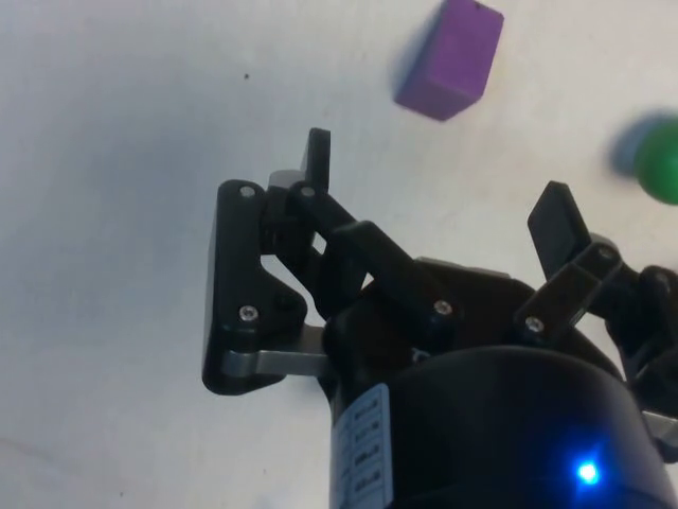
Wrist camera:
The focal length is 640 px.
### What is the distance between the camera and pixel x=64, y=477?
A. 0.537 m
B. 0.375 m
A.

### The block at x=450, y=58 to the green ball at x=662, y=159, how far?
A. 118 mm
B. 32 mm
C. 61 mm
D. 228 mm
A.

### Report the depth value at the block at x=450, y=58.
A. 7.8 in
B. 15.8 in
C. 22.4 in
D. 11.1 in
D.

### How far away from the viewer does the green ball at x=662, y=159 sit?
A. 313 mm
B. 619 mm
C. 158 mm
A.

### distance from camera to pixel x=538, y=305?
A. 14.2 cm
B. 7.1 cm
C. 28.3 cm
A.

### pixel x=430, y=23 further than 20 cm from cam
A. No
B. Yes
B.

